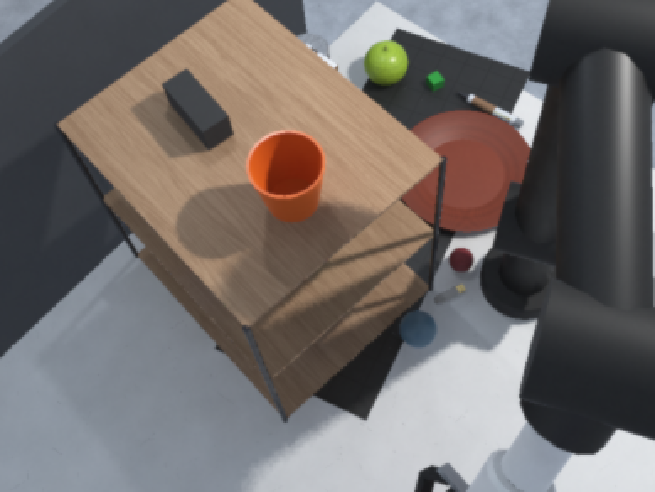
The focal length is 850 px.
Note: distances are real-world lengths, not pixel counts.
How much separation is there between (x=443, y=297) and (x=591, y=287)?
689 mm

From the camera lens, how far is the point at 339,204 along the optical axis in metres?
1.000

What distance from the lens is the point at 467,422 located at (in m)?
1.271

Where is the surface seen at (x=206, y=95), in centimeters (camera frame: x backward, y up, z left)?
(-103.2, 18.3, 14.7)

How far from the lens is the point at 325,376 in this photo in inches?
51.56

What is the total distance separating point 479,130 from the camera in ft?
4.851

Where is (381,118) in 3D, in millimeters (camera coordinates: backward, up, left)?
(-1049, 156, -66)

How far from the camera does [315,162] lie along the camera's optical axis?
3.172 ft

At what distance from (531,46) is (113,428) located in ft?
5.175

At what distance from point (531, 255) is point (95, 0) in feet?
2.621

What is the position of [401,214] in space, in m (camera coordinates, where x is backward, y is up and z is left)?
(-1.206, 0.044, -0.104)

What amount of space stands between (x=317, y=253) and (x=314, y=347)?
387mm

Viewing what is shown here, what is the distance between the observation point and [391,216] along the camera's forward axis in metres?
1.206

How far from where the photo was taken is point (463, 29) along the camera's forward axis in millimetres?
2363

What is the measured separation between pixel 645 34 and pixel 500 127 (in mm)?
765

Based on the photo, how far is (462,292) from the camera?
1.357 metres

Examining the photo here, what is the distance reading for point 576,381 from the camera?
0.641 metres

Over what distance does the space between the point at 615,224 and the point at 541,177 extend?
0.311 m
